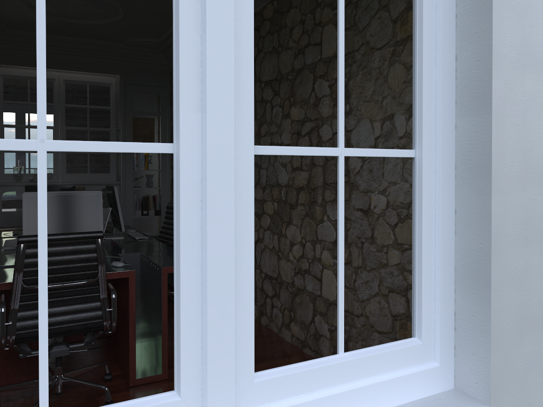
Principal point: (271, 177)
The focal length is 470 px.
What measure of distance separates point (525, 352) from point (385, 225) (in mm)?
1031

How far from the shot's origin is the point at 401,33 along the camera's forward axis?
2.59 metres

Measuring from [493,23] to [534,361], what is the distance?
131 cm

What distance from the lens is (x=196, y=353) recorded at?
3.52 feet

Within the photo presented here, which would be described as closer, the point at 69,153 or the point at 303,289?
the point at 303,289

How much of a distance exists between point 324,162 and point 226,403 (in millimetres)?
2318

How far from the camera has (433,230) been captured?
1413mm

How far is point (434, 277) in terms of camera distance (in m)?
1.42

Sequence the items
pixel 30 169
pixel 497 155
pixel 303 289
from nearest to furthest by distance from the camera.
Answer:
1. pixel 497 155
2. pixel 303 289
3. pixel 30 169

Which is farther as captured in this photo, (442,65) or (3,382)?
(3,382)

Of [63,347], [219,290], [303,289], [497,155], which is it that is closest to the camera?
[219,290]

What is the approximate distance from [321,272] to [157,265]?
1.13 m

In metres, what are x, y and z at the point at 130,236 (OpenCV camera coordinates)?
(-1.33, 0.56, 4.43)

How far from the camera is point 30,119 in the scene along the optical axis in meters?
6.22

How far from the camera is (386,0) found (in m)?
2.69

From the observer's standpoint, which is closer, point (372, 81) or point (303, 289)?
point (372, 81)

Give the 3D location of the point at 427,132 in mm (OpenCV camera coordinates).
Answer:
(465, -134, 1398)

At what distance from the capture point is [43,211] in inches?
37.1

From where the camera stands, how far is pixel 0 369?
2933 mm

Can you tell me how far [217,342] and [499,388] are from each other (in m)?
1.25

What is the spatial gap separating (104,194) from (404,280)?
4868 millimetres

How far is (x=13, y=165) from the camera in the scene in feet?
20.1

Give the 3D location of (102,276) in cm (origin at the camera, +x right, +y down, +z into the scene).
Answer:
(-95, 56, 262)
